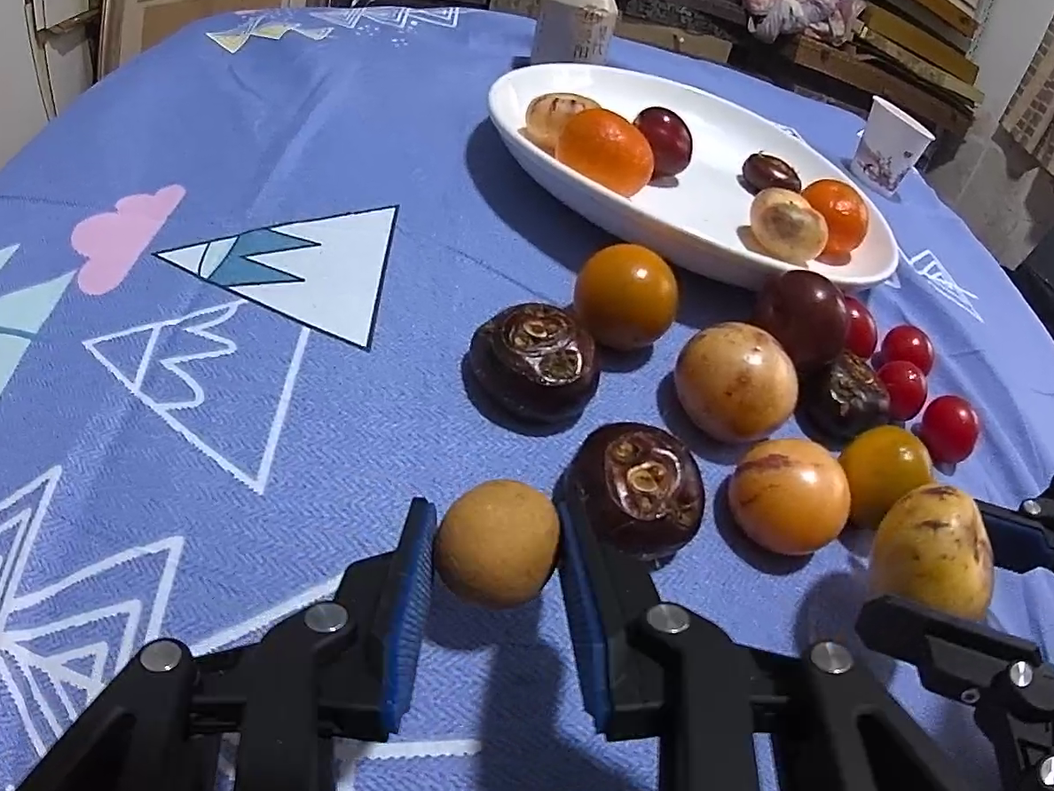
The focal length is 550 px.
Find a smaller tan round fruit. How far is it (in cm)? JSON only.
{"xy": [496, 543], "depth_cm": 10.6}
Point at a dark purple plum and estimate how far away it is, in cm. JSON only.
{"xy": [802, 317], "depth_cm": 17.5}
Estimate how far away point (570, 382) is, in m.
0.163
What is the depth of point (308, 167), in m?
0.260
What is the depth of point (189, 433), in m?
0.150
